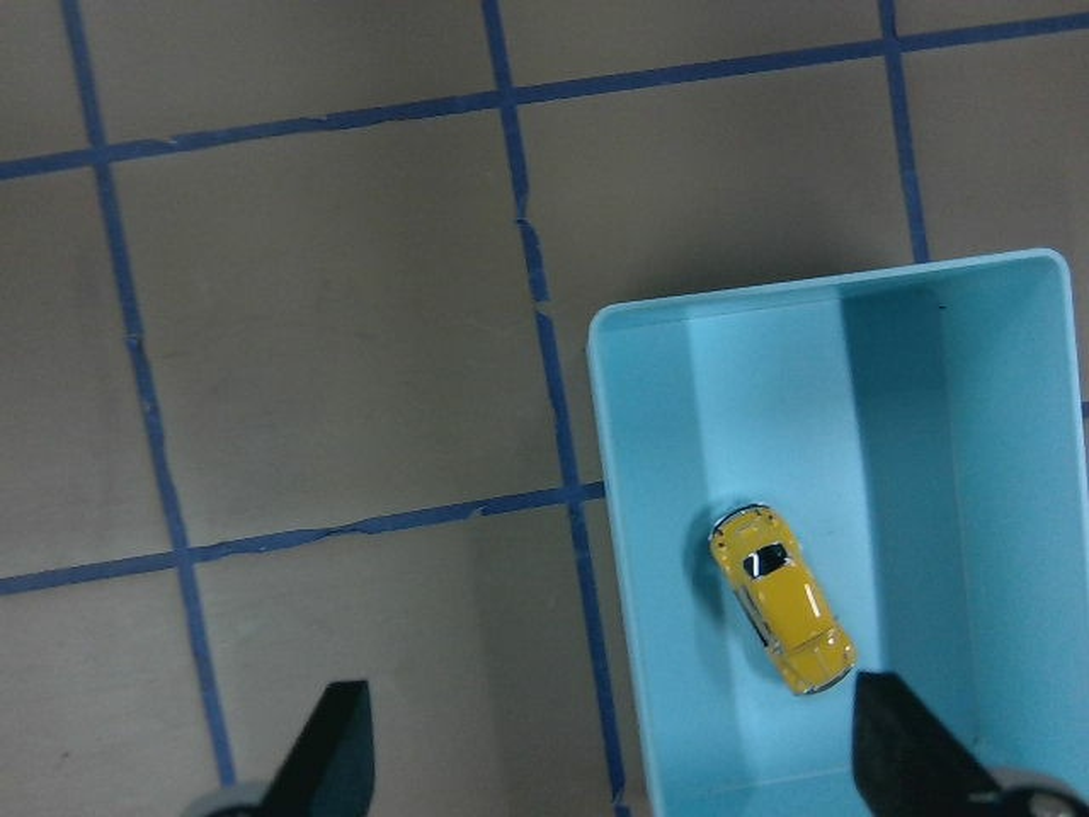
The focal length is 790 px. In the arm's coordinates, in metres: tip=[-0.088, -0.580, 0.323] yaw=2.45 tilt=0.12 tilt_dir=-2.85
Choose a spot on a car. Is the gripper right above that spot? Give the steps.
Car: pixel (754, 543)
Going straight down, the gripper lands at: (537, 505)
Gap right in the image ≈ 0.124 m
Gap up in the image ≈ -0.022 m
Image right, in the arm's axes = (cos(yaw), sin(yaw)) = (cos(2.45), sin(2.45)) = (-0.770, 0.638)
Image up, in the arm's axes = (-sin(yaw), cos(yaw)) = (-0.638, -0.770)
Move = gap right × image right + gap up × image up = 0.124 × (-0.770, 0.638) + (-0.022) × (-0.638, -0.770) = (-0.081, 0.096) m
Target = tip + move = (-0.088, -0.580) + (-0.081, 0.096) = (-0.169, -0.484) m
Distance to move = √((-0.081)² + 0.096²) = 0.126 m
Lined up (within 0.02 m)? 0.126 ≥ 0.02, so no
